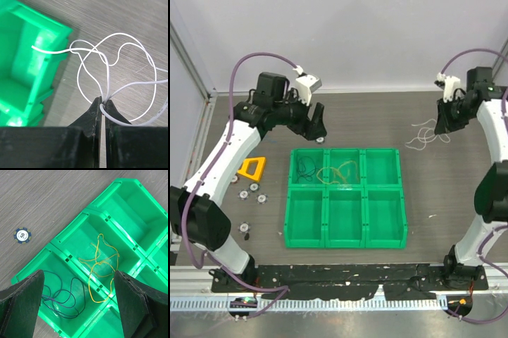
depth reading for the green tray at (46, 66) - 10.1 in.
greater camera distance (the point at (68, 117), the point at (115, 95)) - The point at (68, 117).
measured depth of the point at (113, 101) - 12.7 in.
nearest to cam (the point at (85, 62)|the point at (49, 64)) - The point at (49, 64).
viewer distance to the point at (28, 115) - 11.7 in.
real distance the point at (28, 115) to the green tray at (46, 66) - 4.1 in.
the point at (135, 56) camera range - 11.1 in.
